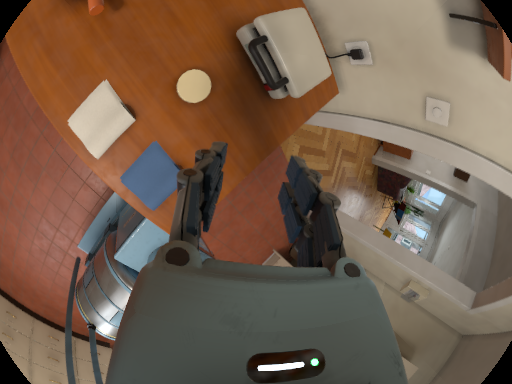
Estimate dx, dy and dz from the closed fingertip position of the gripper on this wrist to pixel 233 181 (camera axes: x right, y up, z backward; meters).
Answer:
(-0.057, 0.019, -0.304)

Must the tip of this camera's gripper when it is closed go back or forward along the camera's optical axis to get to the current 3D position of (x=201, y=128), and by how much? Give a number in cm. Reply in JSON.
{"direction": "forward", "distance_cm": 20.5}

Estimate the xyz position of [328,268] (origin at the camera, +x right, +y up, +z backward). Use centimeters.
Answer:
(3.1, -3.2, -6.6)

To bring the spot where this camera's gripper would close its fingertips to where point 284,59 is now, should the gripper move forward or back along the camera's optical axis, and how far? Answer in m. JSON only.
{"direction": "forward", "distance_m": 0.132}

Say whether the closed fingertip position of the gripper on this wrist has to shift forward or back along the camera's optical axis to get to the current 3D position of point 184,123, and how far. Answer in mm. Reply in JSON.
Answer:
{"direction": "forward", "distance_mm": 180}

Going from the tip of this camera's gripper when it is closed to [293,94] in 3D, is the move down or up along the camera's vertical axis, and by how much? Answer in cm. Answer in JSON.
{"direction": "up", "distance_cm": 20.2}

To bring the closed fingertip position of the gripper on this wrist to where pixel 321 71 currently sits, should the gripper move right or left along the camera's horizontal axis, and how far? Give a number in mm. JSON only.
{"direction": "right", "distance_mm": 158}

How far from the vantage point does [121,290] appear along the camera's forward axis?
0.45m

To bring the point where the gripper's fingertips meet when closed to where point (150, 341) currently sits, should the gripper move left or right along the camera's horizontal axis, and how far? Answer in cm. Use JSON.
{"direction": "left", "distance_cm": 2.2}

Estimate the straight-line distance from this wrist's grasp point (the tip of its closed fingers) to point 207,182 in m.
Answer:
0.06

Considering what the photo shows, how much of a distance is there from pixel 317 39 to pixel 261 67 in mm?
191

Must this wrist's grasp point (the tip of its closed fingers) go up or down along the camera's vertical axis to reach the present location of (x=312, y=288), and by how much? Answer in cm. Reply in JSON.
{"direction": "down", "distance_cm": 3.7}

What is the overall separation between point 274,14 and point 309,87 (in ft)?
0.60

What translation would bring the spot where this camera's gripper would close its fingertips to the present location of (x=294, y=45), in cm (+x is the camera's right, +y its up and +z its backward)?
(8.1, 29.6, -12.7)

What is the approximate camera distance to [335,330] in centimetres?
3.5

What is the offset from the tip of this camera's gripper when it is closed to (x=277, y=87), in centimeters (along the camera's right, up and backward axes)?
(4.3, 19.7, -15.8)

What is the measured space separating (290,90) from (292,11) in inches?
7.71

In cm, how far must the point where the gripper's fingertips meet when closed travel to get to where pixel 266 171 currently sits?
135.7

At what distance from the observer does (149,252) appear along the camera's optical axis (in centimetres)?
52.9

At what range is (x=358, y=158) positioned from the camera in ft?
7.99
